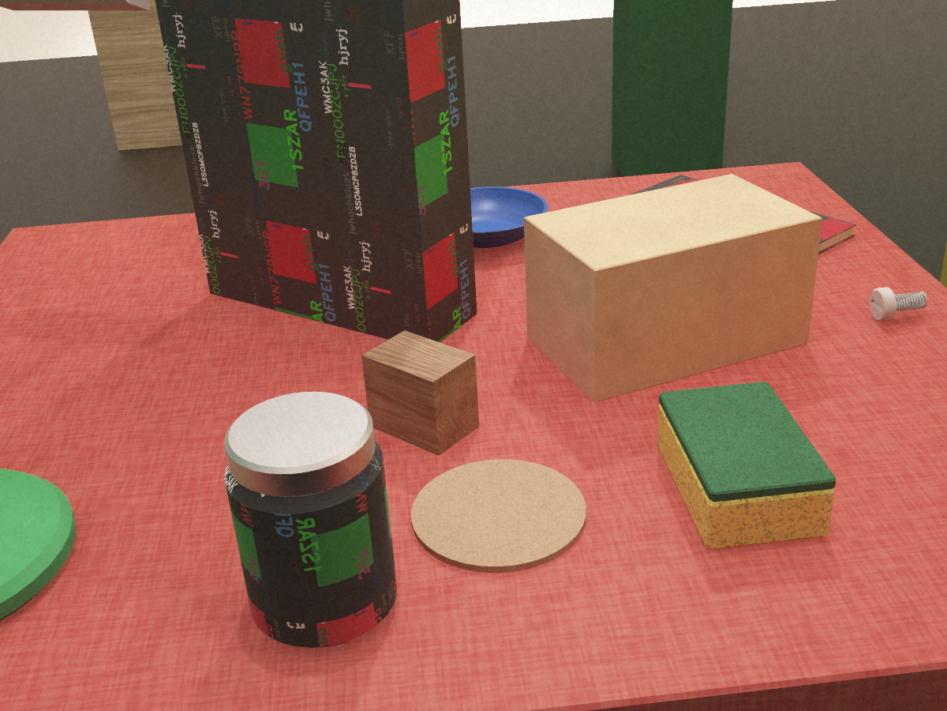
The distance from the jar at (311, 518) to the box at (669, 283) is 291 mm.
The range from the camera to the box at (669, 283) is 638 mm.
The estimated depth of point (477, 227) from the camera is 903 mm.
The scene depth at the bolt at (893, 303) is 714 mm.
From where the picture was taken, point (229, 98) is about 721 mm away.
